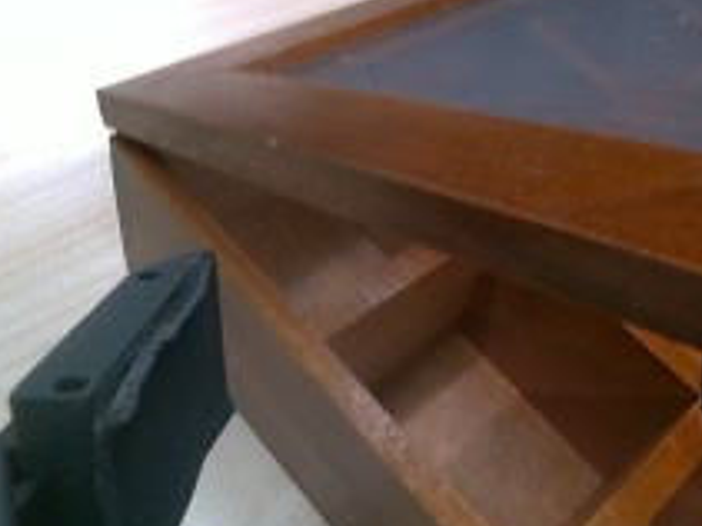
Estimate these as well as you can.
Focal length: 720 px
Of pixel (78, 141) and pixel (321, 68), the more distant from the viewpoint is pixel (78, 141).
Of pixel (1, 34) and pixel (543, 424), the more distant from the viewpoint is pixel (1, 34).
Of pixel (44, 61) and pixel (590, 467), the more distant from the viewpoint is pixel (44, 61).
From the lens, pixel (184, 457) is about 9 cm away.
